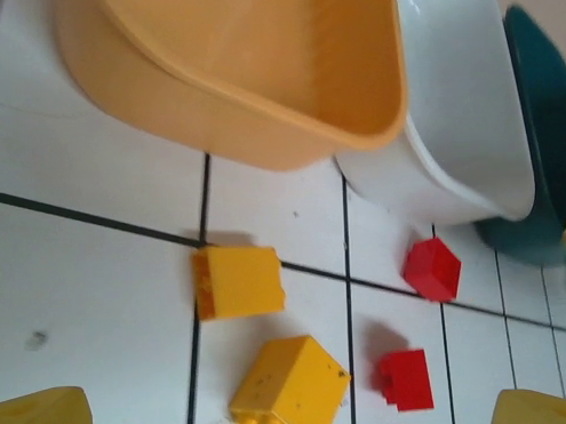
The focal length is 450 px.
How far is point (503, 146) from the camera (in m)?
0.357
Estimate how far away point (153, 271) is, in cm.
19.3
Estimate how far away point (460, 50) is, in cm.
39.5
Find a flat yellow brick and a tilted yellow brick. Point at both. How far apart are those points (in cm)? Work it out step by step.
Flat yellow brick: pixel (239, 281), depth ≈ 20.2 cm
Tilted yellow brick: pixel (289, 396), depth ≈ 18.5 cm
Gap in the image plane ≈ 5.1 cm
Depth gap = 20.2 - 18.5 = 1.7 cm
Distance = √(gap in the image plane² + depth gap²) = √(5.1² + 1.7²) = 5.4 cm
